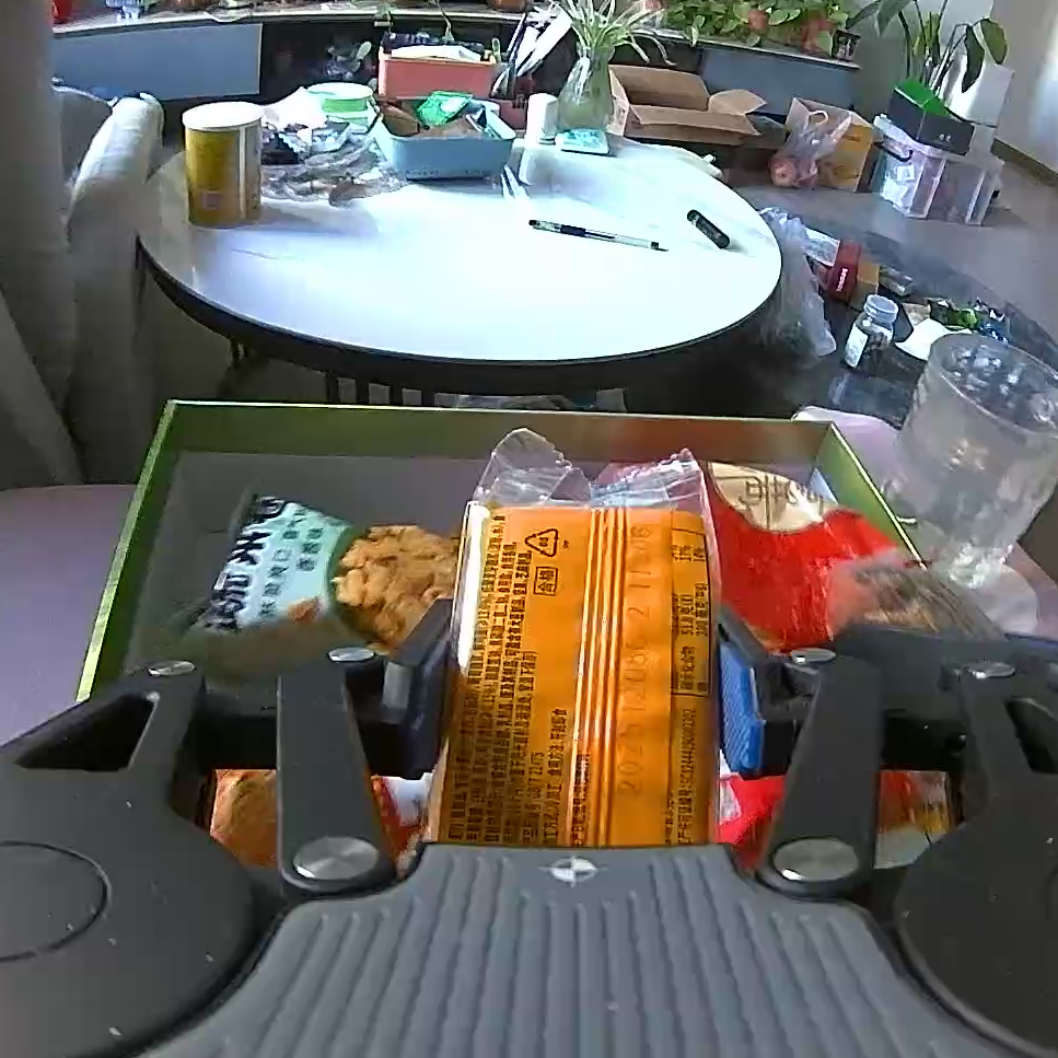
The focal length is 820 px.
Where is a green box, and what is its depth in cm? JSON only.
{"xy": [357, 463], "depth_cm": 31.1}
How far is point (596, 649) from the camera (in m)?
0.119
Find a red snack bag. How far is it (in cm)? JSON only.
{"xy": [782, 537], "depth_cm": 26.5}
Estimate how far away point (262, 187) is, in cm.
83.9
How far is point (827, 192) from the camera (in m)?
2.546
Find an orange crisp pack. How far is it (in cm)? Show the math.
Location: (582, 686)
Opposite edges: (454, 674), (710, 679)
Span in pixels = sqrt((710 - 454)^2 + (679 - 674)^2) = 256 px
True span ≈ 3.8 cm
Distance = focal length * true span / span in pixels = 820 * 3.8 / 256 = 12.2 cm
